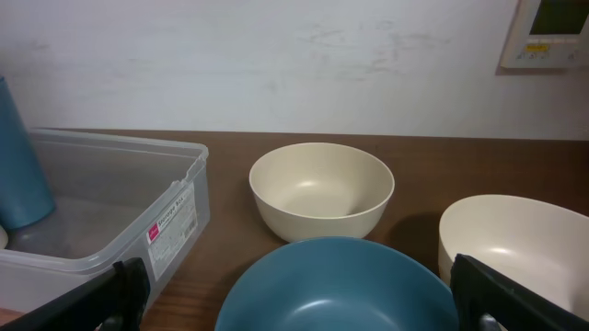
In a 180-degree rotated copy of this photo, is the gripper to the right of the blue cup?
No
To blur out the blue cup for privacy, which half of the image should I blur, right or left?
Left
